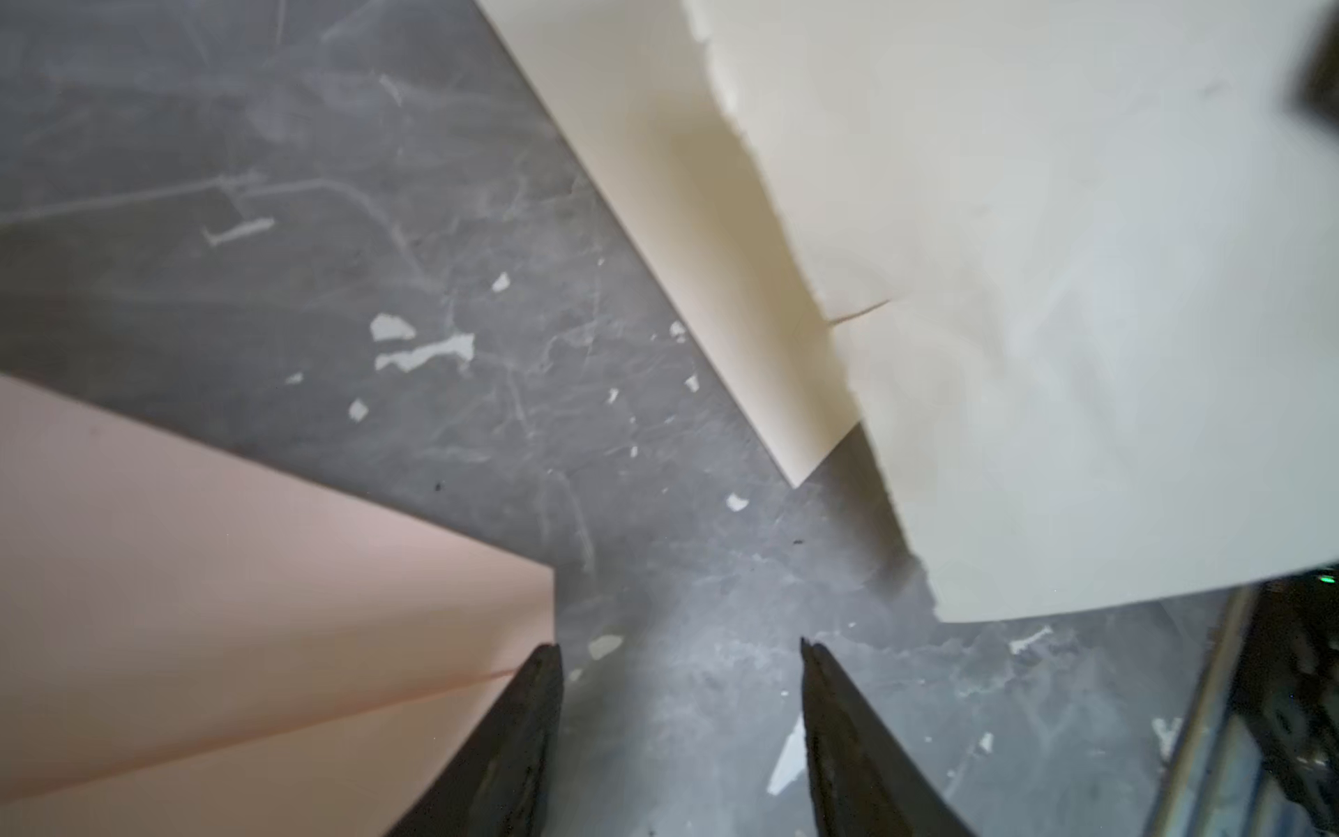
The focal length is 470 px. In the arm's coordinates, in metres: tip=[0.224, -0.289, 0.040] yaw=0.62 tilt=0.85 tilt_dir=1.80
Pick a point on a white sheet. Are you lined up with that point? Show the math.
White sheet: at (1048, 178)
Spot straight below the gripper: (624, 643)
Offset right in the image: about 0.044 m
Offset up in the image: about 0.079 m
Image right, in the arm's axes = (cos(yaw), sin(yaw)) = (cos(0.62), sin(0.62)) = (0.814, 0.581)
Image up, in the arm's axes = (-sin(yaw), cos(yaw)) = (-0.581, 0.814)
Move = offset right * image right + offset up * image up = 0.044 * (0.814, 0.581) + 0.079 * (-0.581, 0.814) = (-0.010, 0.090) m
New position = tip + move = (0.224, -0.289) + (-0.010, 0.090) = (0.214, -0.199) m
Distance to move = sqrt((-0.010)^2 + 0.090^2) = 0.091 m
Lined up (within 0.02 m)? 0.091 >= 0.02, so no
